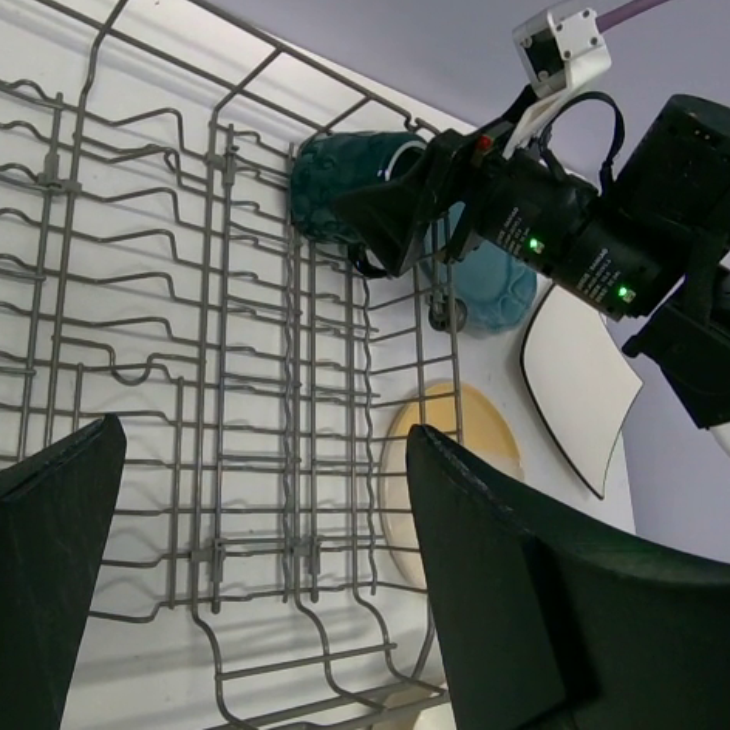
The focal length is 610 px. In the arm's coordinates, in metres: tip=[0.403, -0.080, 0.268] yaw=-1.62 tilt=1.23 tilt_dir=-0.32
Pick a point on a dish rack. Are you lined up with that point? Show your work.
Dish rack: pixel (47, 242)
Going straight down, the gripper lands at: (10, 480)
Offset right in the picture ≈ 0.002 m
Offset up in the picture ≈ 0.147 m
Picture right, in the arm's axes = (cos(yaw), sin(yaw)) = (cos(-1.62), sin(-1.62)) = (-0.049, -0.999)
Picture up, in the arm's axes = (-sin(yaw), cos(yaw)) = (0.999, -0.049)
Move = offset right * picture right + offset up * picture up = 0.002 * (-0.049, -0.999) + 0.147 * (0.999, -0.049) = (0.147, -0.009) m
Target = tip + move = (0.403, -0.080) + (0.147, -0.009) = (0.550, -0.089) m
Distance to move = sqrt(0.147^2 + (-0.009)^2) = 0.147 m
Lined up (within 0.02 m)? 0.147 >= 0.02, so no
